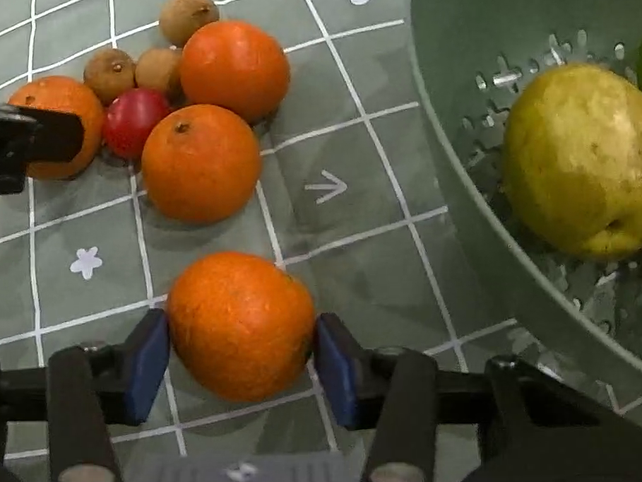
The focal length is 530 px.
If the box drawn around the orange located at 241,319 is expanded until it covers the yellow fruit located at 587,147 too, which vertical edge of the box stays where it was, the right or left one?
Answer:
left
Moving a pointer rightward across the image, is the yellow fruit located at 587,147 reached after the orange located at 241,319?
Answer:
yes
